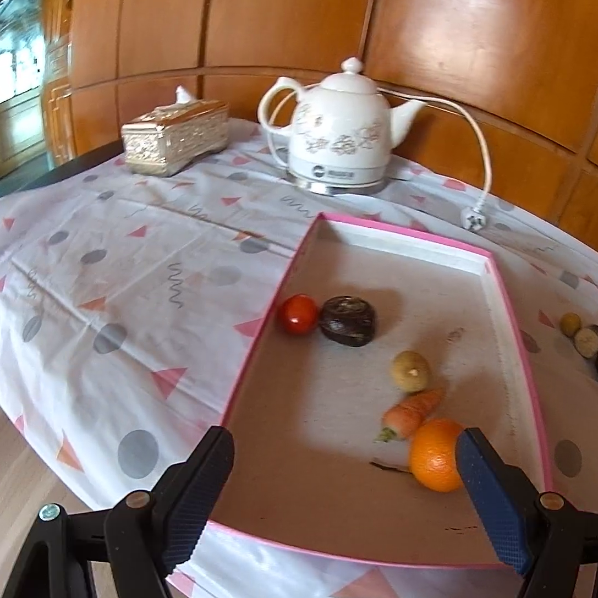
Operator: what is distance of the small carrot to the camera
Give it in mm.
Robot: Around 188 mm.
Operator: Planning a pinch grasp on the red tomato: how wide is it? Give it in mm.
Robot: Around 27 mm, I'd say.
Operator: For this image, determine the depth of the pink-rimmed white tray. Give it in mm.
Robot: 171 mm, roughly.
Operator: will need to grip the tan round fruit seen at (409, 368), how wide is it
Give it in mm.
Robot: The tan round fruit seen at (409, 368): about 25 mm.
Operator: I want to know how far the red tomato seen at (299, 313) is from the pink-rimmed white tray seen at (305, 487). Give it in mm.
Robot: 115 mm or so.
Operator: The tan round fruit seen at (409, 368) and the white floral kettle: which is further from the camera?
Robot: The white floral kettle is the farther one.
